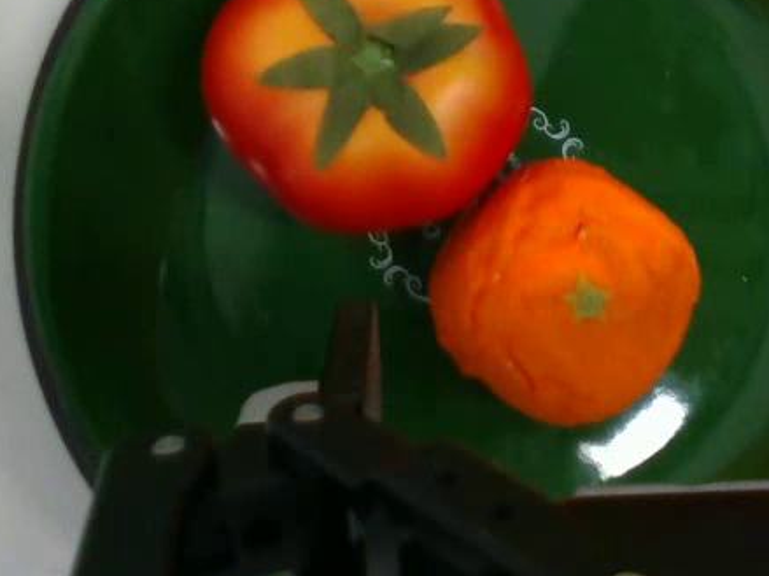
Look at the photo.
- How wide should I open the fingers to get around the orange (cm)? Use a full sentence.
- Side to side, the width of the orange is about 5.6 centimeters.
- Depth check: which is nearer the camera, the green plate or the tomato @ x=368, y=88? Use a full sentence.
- Of the green plate and the tomato @ x=368, y=88, the lower depth value goes to the tomato.
